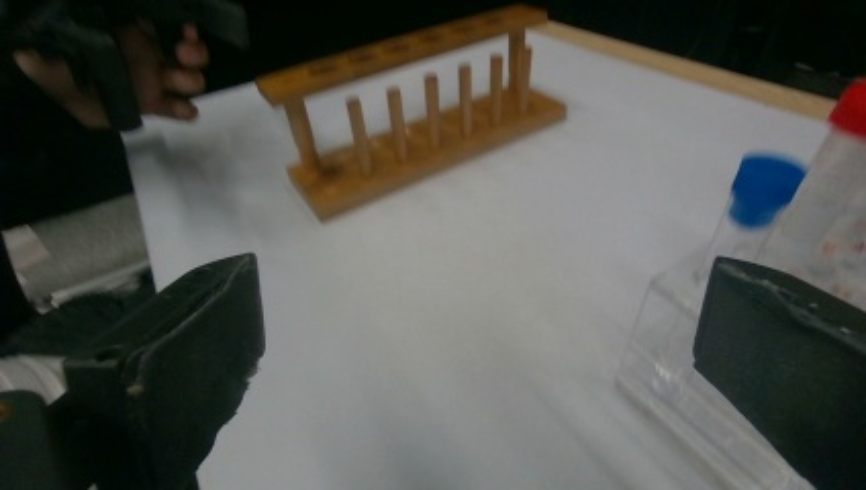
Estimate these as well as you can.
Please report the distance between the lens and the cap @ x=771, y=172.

~0.13 m

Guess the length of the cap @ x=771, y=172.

~0.02 m

